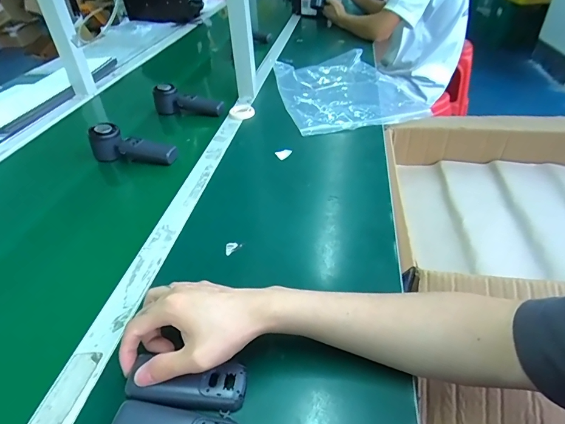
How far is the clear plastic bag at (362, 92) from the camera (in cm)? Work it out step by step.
Opposite edges: (274, 65), (430, 115)
Actual span ~ 40.3 cm
Apparent span = sqrt((430 - 274)**2 + (115 - 65)**2) = 164 px
Focal length ~ 370 px
Depth = focal length * actual span / apparent span = 370 * 40.3 / 164 = 90.9 cm
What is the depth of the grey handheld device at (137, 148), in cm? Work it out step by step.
Opposite edges: (89, 141), (175, 146)
Actual span ~ 16.2 cm
Apparent span = sqrt((175 - 89)**2 + (146 - 141)**2) = 86 px
Depth = focal length * actual span / apparent span = 370 * 16.2 / 86 = 69.7 cm
